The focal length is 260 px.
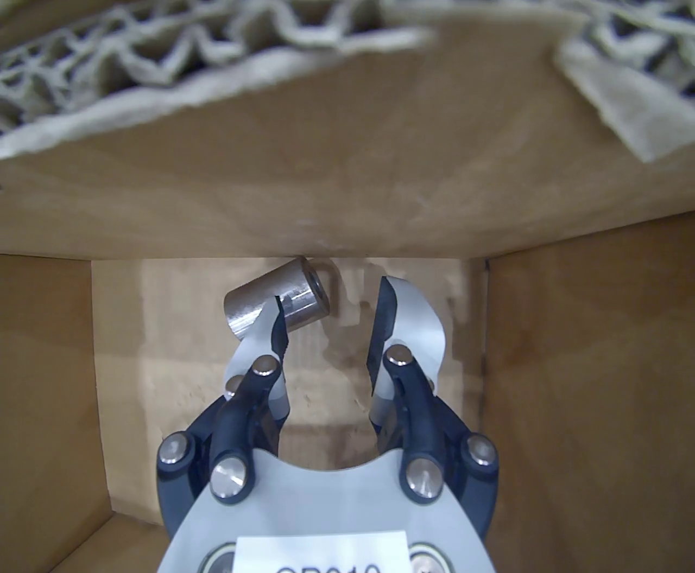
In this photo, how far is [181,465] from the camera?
7.61 inches

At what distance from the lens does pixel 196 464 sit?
0.657ft

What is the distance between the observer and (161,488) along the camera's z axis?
0.190m
